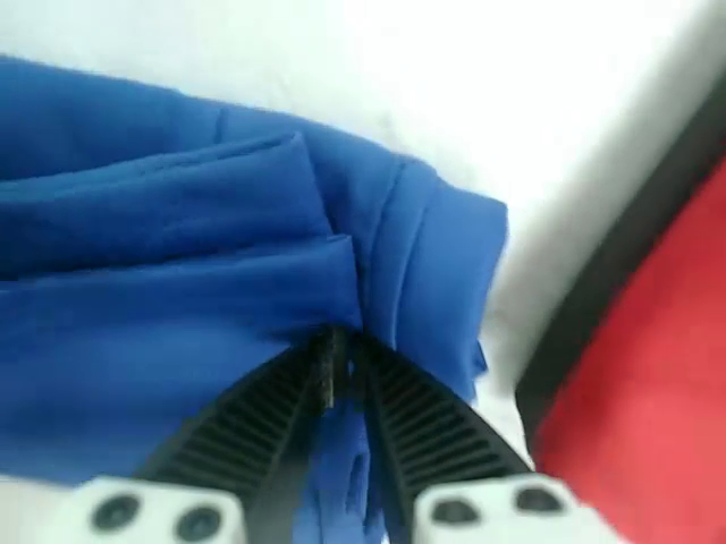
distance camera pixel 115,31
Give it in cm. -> It's about 10.8cm away.
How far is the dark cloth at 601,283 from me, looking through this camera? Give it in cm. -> Depth: 11.5cm.
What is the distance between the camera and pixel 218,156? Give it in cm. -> Roughly 11.1cm.
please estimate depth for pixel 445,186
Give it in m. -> It's 0.112m away.
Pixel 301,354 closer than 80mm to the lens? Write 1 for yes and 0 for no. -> 0
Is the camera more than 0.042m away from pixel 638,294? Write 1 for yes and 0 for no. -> 1
